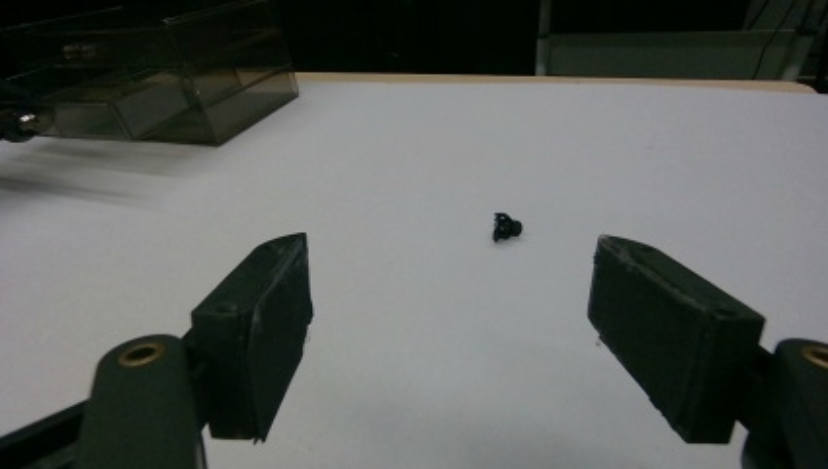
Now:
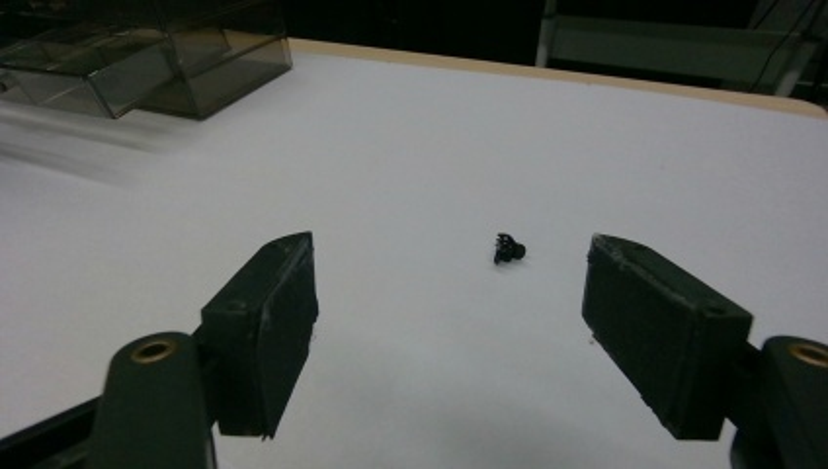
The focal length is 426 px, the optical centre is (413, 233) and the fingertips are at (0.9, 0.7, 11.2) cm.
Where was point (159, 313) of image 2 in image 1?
[165, 318]
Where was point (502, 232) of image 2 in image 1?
[498, 212]
